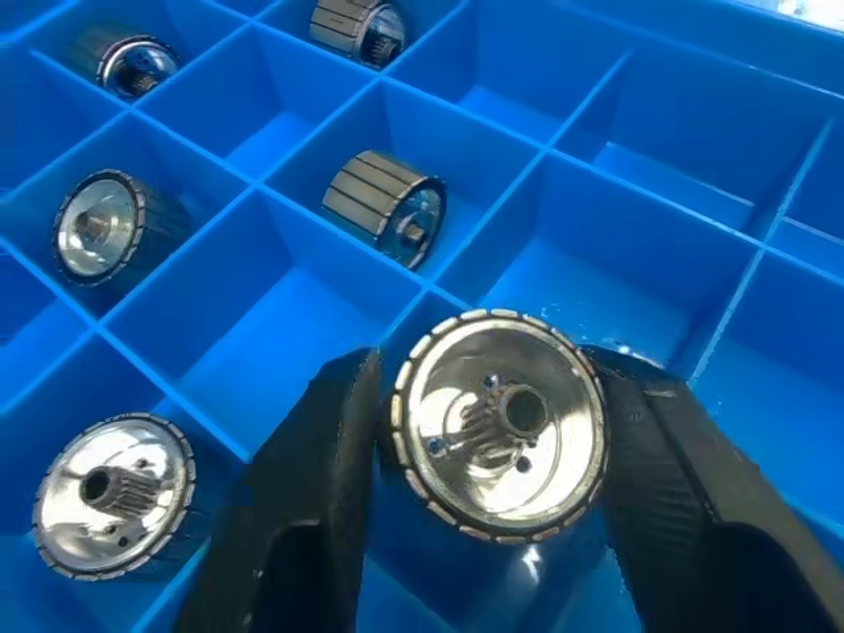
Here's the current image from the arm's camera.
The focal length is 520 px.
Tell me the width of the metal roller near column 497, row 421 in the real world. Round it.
Approximately 4 cm.
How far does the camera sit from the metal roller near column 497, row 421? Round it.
The camera is 9 cm from the metal roller near column 497, row 421.
